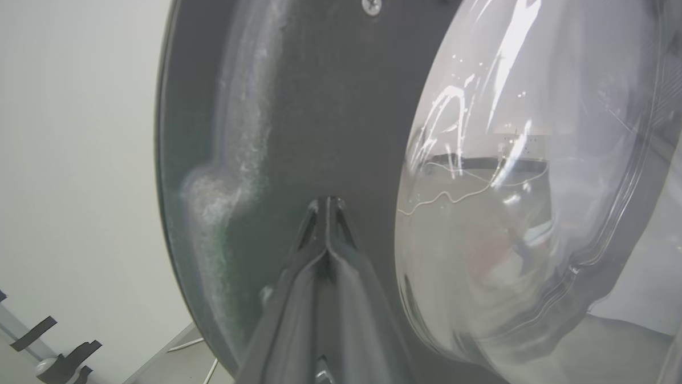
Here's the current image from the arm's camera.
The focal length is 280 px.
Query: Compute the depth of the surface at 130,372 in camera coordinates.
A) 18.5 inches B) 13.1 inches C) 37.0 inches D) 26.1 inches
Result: D
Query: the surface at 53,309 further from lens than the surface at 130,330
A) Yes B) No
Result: B
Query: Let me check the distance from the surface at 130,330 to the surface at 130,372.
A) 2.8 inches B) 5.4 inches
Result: B
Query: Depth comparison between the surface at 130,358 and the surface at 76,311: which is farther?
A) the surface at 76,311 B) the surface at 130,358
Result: B
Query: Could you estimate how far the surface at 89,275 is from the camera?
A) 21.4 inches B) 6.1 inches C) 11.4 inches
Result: A
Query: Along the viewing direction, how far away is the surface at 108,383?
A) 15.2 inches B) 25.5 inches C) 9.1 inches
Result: B
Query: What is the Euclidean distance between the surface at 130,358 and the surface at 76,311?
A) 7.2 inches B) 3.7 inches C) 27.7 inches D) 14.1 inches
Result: A
